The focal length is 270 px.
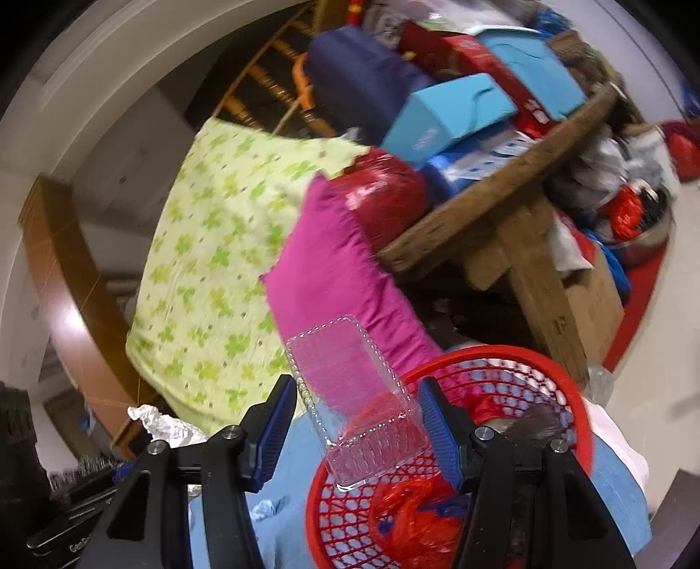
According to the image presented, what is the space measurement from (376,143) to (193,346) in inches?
43.13

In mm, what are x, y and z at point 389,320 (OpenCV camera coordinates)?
(40, 13, 313)

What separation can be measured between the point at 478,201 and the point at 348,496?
41.5cm

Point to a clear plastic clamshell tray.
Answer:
(350, 403)

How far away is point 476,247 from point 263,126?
1.382m

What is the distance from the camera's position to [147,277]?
1070mm

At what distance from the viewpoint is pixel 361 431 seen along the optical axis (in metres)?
0.101

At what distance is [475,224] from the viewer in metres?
0.384

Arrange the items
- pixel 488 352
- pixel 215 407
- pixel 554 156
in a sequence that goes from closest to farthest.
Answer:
1. pixel 488 352
2. pixel 554 156
3. pixel 215 407

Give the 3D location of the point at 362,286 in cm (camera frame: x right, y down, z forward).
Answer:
(0.8, -2.5, 30.0)

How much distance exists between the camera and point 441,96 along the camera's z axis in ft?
1.094

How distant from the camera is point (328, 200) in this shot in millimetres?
282

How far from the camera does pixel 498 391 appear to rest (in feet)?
0.757

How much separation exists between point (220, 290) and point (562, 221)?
4.091ft

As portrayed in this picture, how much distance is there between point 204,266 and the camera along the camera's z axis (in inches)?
42.10

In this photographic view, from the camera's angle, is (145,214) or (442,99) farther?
(145,214)

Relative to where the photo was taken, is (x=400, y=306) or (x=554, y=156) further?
(x=554, y=156)

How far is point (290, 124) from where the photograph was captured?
1.140 metres
